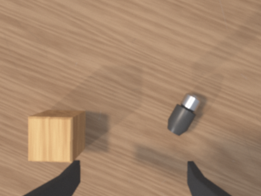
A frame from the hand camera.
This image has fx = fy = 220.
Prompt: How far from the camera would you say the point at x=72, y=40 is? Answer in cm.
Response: Approx. 20.5 centimeters.

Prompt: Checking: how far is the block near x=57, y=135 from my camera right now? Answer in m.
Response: Approx. 0.178 meters.

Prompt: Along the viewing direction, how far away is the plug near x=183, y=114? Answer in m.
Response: Approx. 0.183 meters.

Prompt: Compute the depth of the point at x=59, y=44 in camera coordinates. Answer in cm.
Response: Approx. 20.7 centimeters.

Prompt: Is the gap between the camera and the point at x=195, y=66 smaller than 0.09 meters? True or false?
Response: False.

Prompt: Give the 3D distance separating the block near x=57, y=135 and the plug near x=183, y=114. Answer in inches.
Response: Approx. 4.1 inches.

